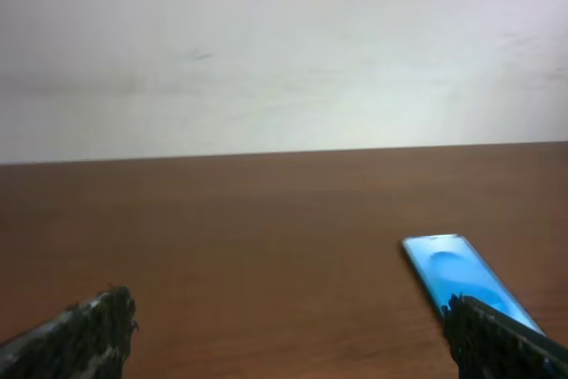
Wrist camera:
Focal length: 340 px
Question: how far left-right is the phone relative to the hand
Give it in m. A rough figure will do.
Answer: 0.16 m to the right

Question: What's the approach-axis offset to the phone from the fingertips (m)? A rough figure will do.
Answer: 0.20 m

